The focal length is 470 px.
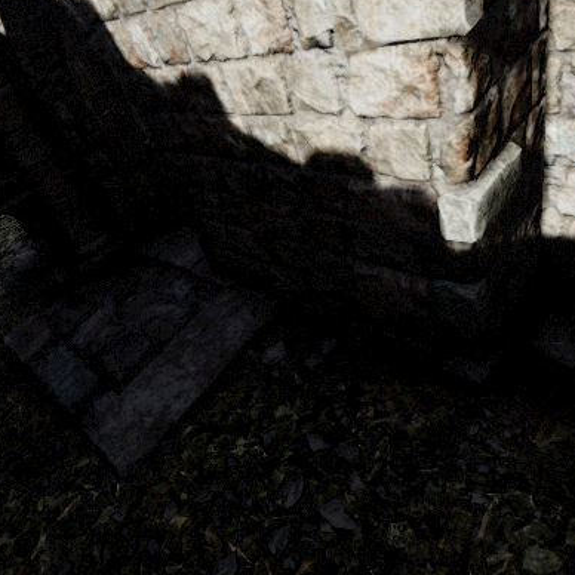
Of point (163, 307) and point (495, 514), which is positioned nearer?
point (495, 514)

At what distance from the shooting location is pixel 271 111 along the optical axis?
3.30 metres

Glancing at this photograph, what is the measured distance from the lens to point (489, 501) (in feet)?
11.1

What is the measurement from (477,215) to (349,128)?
0.91 metres

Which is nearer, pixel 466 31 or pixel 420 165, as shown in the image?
pixel 466 31

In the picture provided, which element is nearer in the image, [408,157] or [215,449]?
[408,157]

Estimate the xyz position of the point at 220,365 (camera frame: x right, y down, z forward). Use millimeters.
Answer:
(-716, 794, 4871)

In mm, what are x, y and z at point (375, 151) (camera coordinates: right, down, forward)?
(527, -847, 3020)

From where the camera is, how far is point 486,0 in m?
2.39

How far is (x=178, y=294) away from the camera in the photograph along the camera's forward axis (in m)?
5.97

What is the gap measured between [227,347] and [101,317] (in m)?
2.15

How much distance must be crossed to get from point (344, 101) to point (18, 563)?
4599 millimetres

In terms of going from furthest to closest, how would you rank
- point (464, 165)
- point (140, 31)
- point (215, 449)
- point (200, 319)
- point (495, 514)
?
point (200, 319), point (215, 449), point (140, 31), point (495, 514), point (464, 165)

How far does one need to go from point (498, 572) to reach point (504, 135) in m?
2.58

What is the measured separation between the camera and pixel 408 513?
345cm

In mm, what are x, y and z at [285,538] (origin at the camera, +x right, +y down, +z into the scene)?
(-41, 1788, 3508)

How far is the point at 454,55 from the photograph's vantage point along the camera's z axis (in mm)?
2368

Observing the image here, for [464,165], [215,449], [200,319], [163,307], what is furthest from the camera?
[163,307]

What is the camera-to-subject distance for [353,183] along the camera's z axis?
129 inches

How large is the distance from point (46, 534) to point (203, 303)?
2.84 meters

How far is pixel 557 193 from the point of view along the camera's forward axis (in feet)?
12.5

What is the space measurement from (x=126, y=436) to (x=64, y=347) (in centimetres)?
198

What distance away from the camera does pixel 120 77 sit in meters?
4.06
